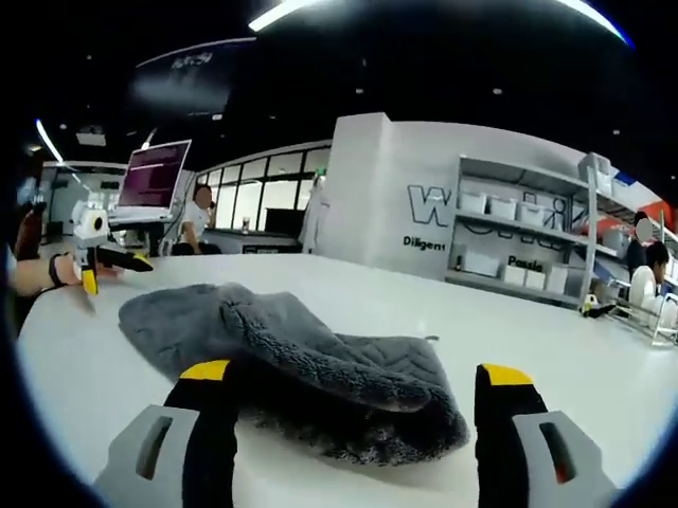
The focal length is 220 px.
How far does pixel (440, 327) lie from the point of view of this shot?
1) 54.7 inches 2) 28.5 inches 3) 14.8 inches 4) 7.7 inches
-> 3
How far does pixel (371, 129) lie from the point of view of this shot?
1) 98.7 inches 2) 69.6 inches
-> 1
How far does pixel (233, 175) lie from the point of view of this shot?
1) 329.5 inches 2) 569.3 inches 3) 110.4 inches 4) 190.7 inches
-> 4
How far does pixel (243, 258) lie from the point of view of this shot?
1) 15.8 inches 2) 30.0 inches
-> 2
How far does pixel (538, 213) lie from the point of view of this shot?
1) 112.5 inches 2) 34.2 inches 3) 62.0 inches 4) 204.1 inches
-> 3
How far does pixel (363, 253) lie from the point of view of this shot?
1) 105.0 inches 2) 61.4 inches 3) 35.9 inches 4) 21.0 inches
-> 1
